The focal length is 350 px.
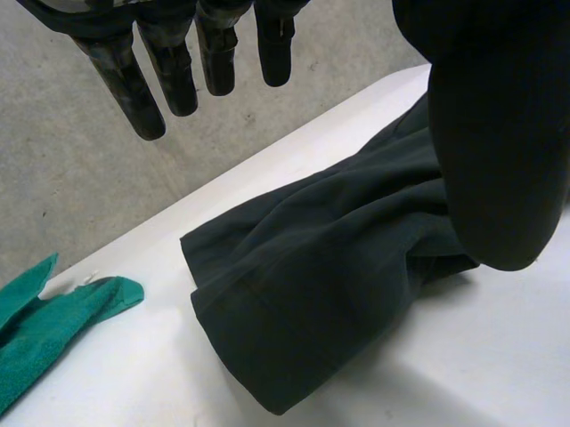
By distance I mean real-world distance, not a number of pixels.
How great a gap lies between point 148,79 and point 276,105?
271mm

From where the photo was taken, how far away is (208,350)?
0.250 metres

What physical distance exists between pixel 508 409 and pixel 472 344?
0.034 metres

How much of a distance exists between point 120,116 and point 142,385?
0.518 m

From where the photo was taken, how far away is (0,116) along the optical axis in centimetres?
53.5

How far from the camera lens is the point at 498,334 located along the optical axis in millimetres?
169

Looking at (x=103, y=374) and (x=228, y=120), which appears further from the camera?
(x=228, y=120)

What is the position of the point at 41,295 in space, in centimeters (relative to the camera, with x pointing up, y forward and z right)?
(-12.3, 53.7, -37.9)

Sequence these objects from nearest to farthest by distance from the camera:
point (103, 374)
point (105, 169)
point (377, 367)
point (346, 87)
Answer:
point (377, 367) < point (103, 374) < point (105, 169) < point (346, 87)

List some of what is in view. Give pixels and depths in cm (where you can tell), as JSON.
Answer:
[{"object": "green cloth", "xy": [44, 328]}, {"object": "dark garment", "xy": [312, 293]}, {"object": "desk", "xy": [464, 364], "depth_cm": 16.3}]

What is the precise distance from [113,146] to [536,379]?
66.0 centimetres

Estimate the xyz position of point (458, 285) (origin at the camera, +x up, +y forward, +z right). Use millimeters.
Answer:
(-41, 206, 102)

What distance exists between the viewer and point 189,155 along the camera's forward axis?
0.695 metres

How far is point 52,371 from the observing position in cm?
31.2

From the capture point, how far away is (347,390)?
177 millimetres

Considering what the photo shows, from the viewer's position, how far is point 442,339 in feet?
0.589

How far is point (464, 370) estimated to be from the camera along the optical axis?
160mm
